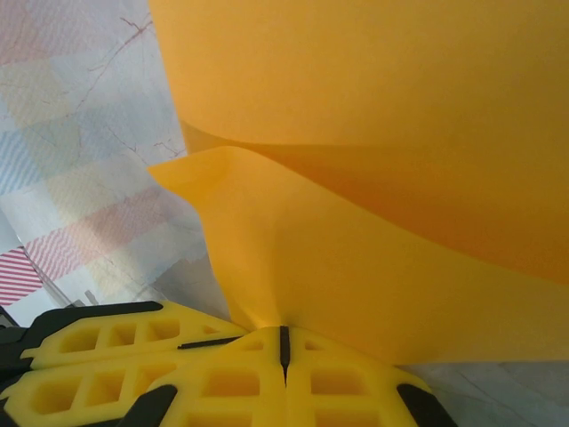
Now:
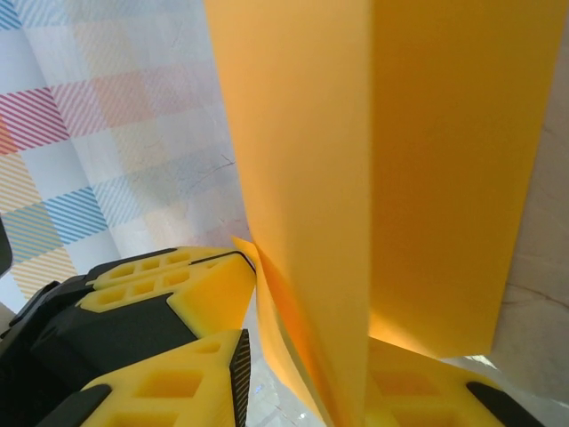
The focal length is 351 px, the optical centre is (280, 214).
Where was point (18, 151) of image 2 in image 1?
out of view
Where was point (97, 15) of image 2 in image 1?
out of view
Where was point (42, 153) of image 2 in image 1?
out of view
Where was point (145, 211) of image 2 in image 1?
[28, 162]
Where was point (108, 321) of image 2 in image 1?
moved
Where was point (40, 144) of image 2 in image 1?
out of view
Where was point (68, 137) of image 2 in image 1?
out of view
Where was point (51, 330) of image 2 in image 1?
out of view
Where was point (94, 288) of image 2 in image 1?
moved
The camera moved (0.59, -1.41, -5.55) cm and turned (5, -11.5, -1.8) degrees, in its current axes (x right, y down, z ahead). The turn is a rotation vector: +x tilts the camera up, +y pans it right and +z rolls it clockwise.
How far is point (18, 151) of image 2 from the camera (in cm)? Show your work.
Same point in image 1: out of view, so can't triangulate
Estimated depth ≈ 56.1 cm
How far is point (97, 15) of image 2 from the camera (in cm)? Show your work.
Same point in image 1: out of view, so can't triangulate
Estimated depth ≈ 20.6 cm
